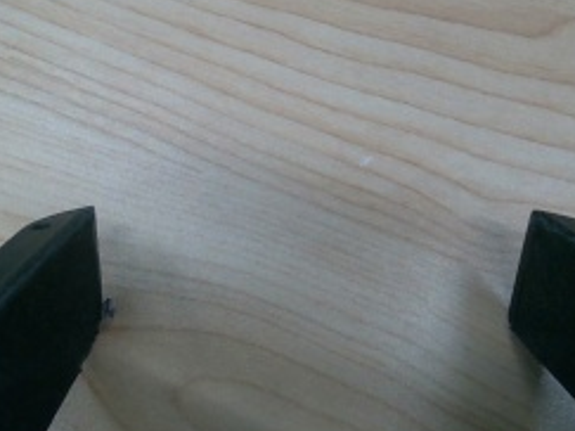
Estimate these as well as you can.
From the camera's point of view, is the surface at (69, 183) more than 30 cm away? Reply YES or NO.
NO

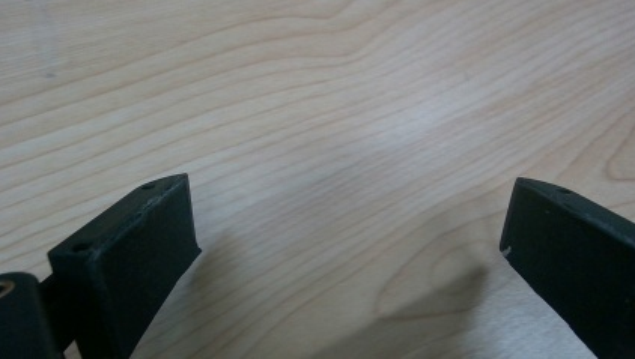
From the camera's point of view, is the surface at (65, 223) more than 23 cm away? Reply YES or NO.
NO

